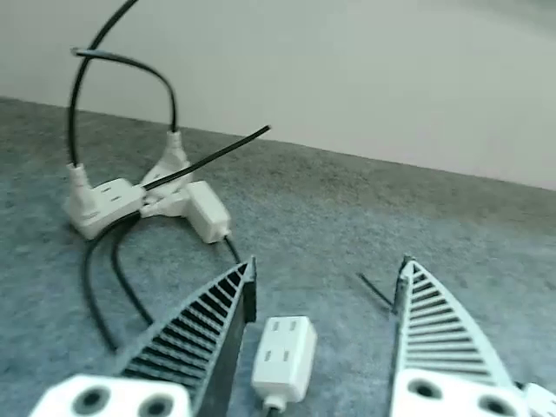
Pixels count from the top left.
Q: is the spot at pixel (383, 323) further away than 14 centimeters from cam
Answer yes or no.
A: yes
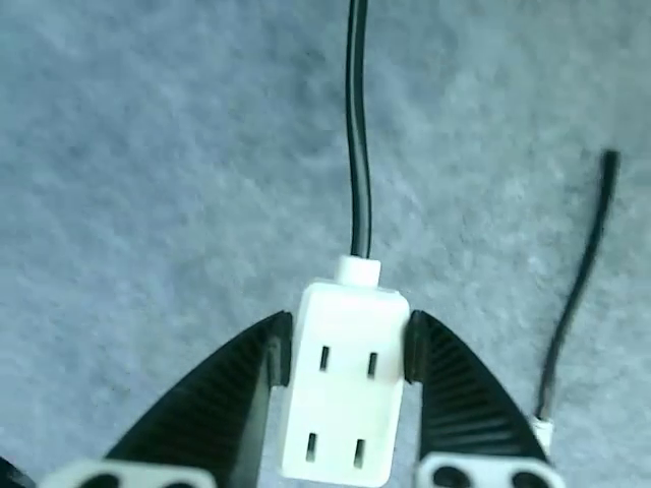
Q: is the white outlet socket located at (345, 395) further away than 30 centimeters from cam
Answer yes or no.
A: no
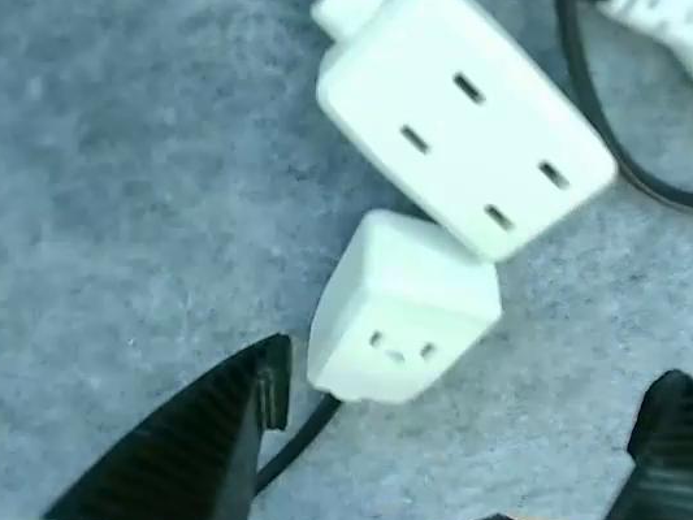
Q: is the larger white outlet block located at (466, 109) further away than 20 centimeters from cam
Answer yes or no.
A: no
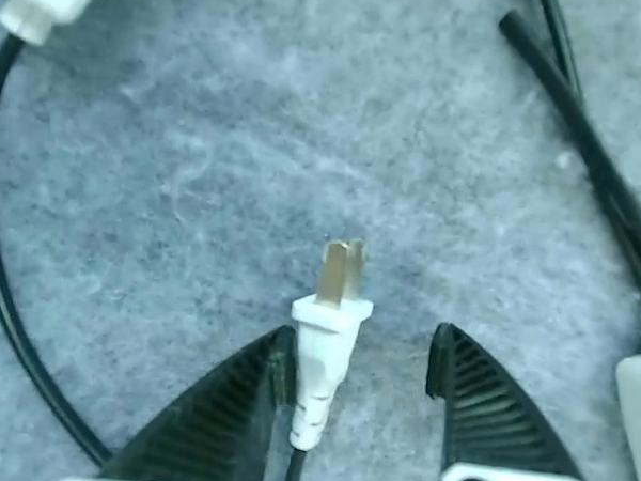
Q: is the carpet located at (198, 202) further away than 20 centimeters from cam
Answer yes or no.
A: no
